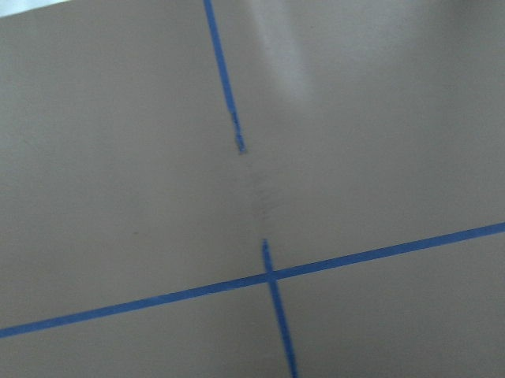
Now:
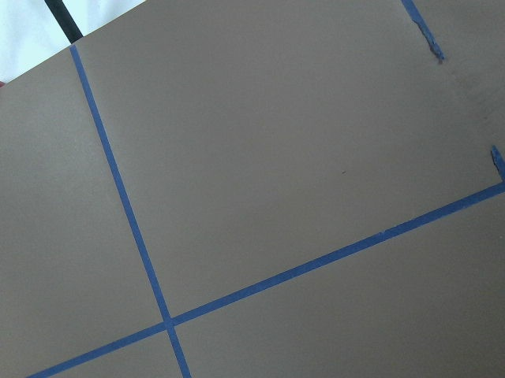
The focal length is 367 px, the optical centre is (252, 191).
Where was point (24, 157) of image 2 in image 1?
out of view
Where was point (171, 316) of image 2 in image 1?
out of view
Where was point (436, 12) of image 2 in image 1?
[250, 108]
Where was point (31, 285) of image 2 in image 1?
out of view
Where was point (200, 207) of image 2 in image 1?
out of view
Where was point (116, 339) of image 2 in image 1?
out of view
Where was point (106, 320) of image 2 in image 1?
out of view
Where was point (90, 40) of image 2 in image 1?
out of view
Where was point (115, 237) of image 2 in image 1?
out of view
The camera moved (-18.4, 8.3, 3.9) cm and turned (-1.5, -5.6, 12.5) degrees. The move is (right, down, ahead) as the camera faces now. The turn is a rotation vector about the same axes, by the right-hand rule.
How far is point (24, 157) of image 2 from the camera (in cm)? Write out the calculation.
In image 1: out of view, so can't triangulate
Depth by eye ≈ 50.4 cm
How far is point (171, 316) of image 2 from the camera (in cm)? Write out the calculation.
In image 1: out of view, so can't triangulate
Depth by eye ≈ 43.4 cm
